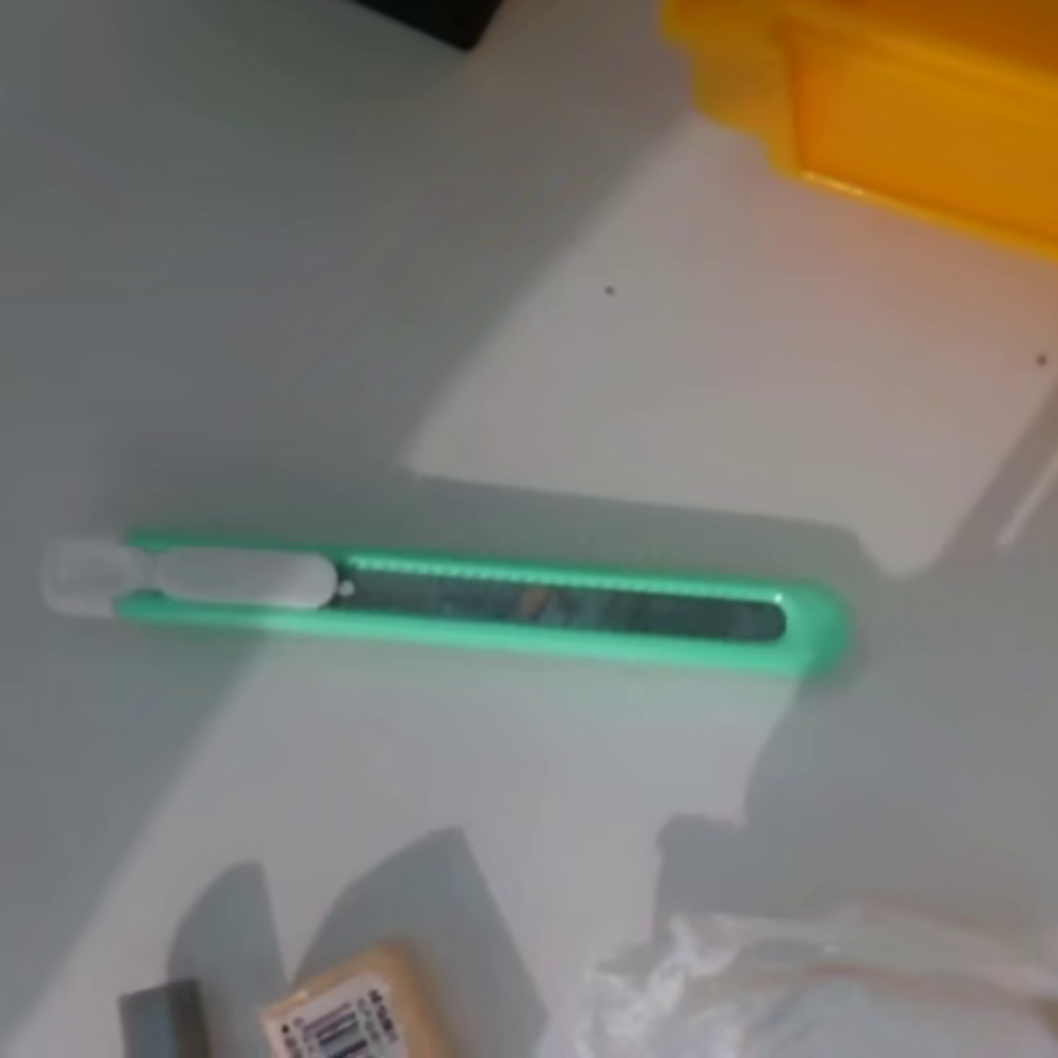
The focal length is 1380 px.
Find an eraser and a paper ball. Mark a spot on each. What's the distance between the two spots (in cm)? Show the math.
Eraser: at (350, 1018), depth ≈ 20.4 cm
Paper ball: at (862, 990), depth ≈ 20.2 cm
Difference in the image plane ≈ 7.5 cm
Depth difference = 20.4 − 20.2 = 0.2 cm
Straight-line distance = √(difference in the image plane² + depth difference²) = √(7.5² + 0.2²) = 7.5 cm
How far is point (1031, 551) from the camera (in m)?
0.220
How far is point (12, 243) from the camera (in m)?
0.252
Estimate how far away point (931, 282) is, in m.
0.232
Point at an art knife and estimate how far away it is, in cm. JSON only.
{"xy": [453, 604], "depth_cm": 22.0}
